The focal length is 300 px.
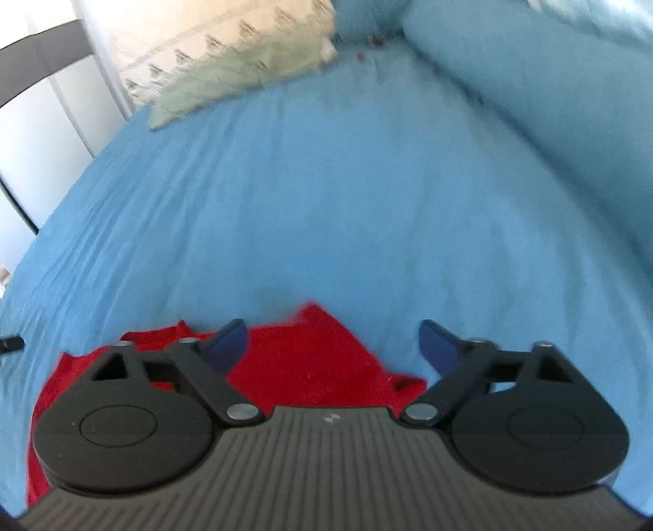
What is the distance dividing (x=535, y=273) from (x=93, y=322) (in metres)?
0.508

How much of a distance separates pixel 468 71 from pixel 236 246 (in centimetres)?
50.9

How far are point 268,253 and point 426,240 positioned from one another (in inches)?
6.33

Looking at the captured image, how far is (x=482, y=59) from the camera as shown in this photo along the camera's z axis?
1.267ft

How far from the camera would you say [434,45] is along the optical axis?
0.541 meters

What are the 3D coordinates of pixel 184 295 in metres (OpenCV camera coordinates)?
(-0.161, 0.039, 0.303)

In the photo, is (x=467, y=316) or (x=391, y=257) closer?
(x=467, y=316)

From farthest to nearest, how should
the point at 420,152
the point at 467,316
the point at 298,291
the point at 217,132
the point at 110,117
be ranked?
the point at 110,117 > the point at 217,132 > the point at 420,152 > the point at 298,291 > the point at 467,316

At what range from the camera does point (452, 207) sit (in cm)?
29.5

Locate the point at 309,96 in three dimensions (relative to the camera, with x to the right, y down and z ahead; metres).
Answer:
(-0.052, -0.378, 0.636)

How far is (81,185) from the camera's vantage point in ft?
2.360

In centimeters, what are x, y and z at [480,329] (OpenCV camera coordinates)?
(11.2, 5.3, 20.6)

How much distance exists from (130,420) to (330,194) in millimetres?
333

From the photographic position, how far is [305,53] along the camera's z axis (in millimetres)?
713

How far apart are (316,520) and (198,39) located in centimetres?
138.1

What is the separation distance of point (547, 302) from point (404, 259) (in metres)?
0.134

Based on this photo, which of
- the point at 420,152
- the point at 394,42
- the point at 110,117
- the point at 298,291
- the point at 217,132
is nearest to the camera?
the point at 298,291

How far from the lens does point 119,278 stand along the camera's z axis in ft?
1.163

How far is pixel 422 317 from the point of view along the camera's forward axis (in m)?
0.227

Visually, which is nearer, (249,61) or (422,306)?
(422,306)

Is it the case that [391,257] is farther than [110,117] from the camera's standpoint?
No

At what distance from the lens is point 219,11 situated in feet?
2.746

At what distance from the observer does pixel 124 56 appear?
89.2cm
